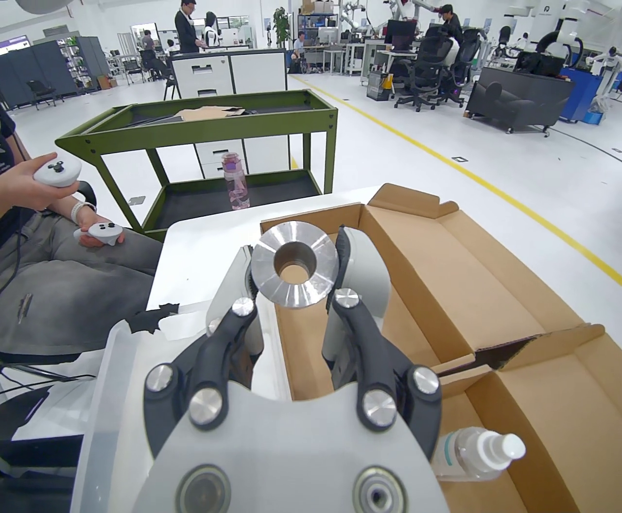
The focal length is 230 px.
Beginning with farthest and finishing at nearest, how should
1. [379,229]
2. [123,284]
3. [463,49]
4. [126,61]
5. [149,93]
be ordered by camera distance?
[126,61], [149,93], [463,49], [123,284], [379,229]

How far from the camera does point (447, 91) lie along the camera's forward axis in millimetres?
3606

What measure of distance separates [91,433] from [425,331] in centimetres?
40.5

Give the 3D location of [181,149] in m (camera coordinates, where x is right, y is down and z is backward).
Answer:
(-1.346, -1.070, -2.538)

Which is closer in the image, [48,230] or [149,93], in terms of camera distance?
[48,230]

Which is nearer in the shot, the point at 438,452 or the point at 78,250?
the point at 438,452

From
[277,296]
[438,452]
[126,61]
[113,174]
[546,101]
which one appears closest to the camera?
[277,296]

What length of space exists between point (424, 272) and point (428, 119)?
360.9 cm

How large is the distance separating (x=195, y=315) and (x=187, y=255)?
236 mm

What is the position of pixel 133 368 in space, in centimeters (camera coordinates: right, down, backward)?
(-24.7, 17.9, -32.6)

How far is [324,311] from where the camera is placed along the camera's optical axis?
1.241ft

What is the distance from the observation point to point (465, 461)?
0.543ft

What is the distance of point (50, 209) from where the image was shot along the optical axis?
59.1 cm

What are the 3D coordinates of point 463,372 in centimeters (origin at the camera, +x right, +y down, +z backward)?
(17.4, 13.7, -24.0)

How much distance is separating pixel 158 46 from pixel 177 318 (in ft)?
22.752

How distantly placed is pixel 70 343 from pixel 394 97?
493.2 centimetres

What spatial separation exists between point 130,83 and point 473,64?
6.960 metres

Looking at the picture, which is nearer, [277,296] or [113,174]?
[277,296]

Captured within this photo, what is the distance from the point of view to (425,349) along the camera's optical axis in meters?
0.324

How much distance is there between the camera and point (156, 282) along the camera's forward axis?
1.467 feet

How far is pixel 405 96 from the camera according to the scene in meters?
3.566

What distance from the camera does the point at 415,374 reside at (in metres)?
0.070

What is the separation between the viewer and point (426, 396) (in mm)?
65
